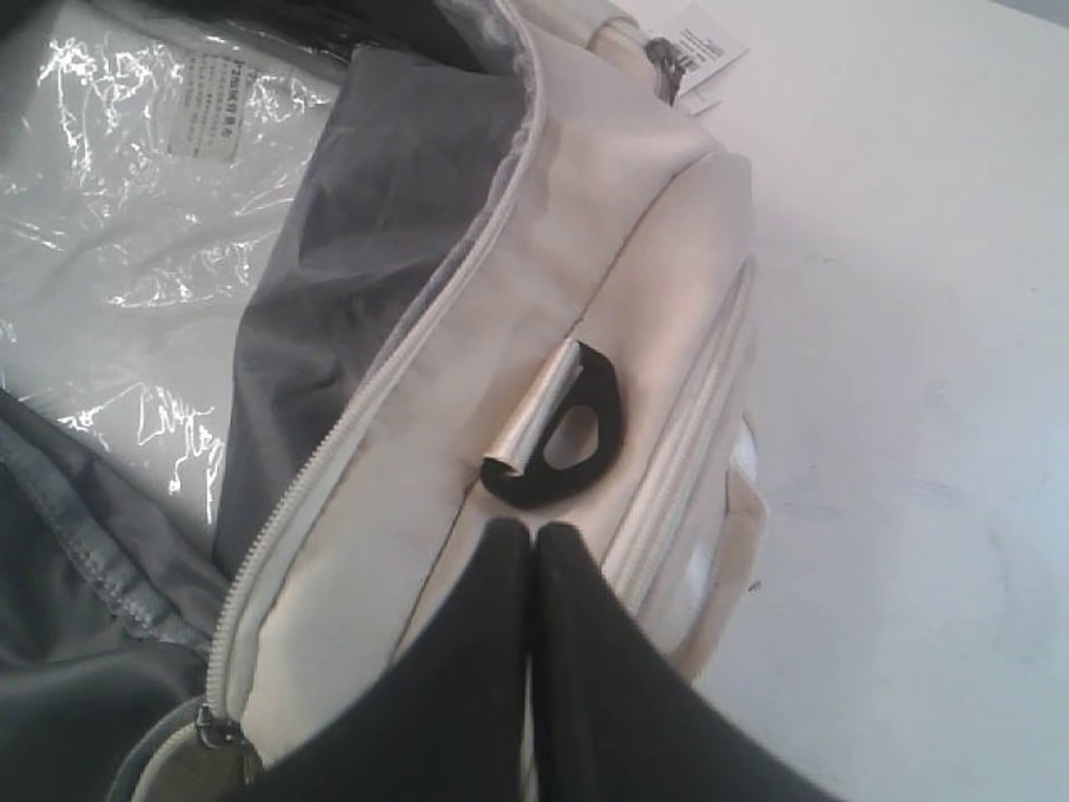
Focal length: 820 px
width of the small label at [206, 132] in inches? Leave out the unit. 1.1
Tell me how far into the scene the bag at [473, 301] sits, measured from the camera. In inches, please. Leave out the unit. 9.1
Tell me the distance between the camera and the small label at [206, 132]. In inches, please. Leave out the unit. 14.7
